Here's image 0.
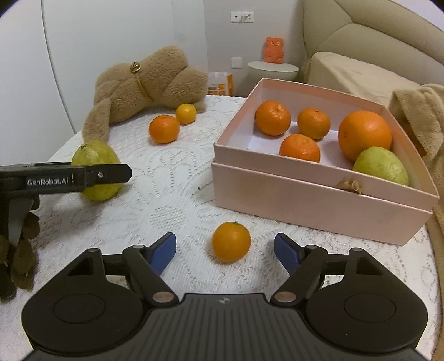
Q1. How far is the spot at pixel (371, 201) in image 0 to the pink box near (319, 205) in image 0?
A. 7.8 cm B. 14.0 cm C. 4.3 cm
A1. C.

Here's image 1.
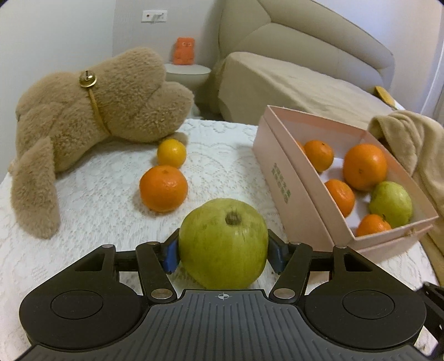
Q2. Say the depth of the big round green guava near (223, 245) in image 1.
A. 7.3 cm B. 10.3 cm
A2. B.

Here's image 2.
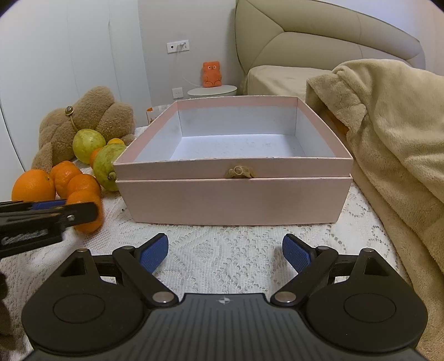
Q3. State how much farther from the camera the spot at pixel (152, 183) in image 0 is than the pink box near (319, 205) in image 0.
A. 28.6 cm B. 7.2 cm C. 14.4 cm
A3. B.

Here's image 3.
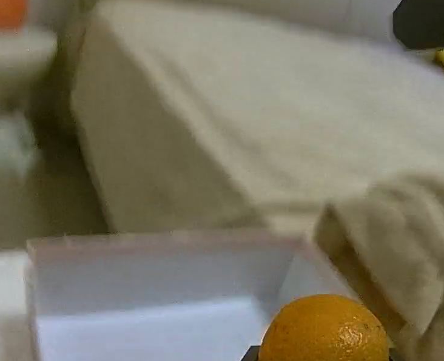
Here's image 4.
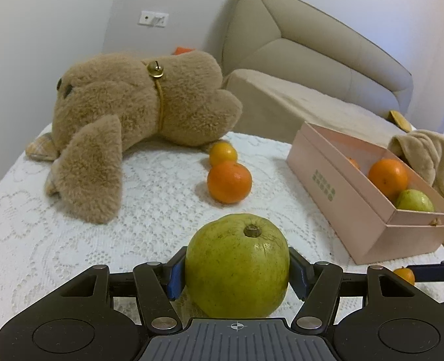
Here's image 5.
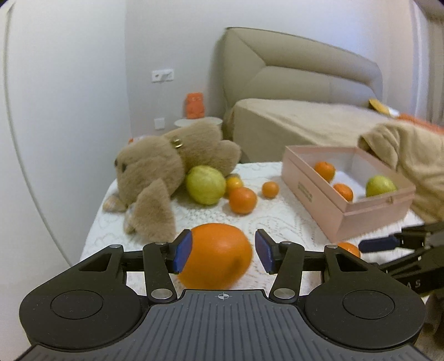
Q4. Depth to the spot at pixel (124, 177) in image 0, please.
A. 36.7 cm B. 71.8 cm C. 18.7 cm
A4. C.

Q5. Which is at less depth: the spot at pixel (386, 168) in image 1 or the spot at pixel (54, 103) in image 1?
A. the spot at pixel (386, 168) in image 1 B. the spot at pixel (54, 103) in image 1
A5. B.

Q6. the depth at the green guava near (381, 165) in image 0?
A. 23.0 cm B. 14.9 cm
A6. B.

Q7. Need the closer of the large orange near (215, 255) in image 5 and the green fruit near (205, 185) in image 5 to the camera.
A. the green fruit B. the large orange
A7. B.

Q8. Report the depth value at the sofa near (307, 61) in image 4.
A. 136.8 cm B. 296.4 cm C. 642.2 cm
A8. A.

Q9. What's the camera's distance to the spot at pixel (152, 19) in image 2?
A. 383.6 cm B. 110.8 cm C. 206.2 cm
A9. B.

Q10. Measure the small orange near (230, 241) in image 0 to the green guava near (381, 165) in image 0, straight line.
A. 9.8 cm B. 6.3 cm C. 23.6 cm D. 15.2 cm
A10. D.

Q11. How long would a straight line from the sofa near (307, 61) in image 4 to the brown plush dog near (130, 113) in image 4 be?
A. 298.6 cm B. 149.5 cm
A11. B.

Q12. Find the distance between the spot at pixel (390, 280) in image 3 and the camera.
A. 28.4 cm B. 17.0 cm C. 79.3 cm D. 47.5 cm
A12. A.

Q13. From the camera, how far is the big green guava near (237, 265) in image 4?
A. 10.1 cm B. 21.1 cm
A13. A.

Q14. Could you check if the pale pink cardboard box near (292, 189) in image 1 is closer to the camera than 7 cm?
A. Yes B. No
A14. B.

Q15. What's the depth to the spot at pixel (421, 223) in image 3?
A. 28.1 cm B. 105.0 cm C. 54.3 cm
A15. A.

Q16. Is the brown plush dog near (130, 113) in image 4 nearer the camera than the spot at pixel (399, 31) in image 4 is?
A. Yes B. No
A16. A.

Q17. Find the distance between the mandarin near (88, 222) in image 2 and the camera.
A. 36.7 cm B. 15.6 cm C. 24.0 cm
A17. B.

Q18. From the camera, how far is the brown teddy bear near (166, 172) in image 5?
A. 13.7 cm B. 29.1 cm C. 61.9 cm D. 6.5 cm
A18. B.

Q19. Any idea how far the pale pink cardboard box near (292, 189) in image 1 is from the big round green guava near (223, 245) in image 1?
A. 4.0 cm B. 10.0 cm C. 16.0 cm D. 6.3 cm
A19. B.

